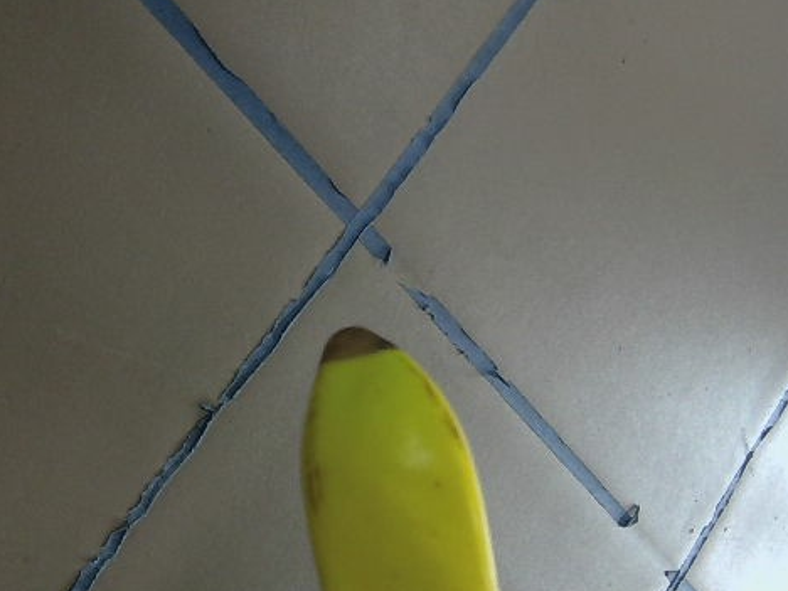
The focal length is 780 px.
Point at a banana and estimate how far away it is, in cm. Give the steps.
Location: (393, 485)
Edges: (317, 564), (488, 533)
Span in the image = sqrt((488 - 317)^2 + (564 - 533)^2) = 174 px
Real span ≈ 3.4 cm
Distance from the camera = focal length * real span / span in the image = 780 * 3.4 / 174 = 15.2 cm
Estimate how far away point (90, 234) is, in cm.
30.6
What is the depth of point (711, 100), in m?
0.492
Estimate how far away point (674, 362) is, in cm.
52.7
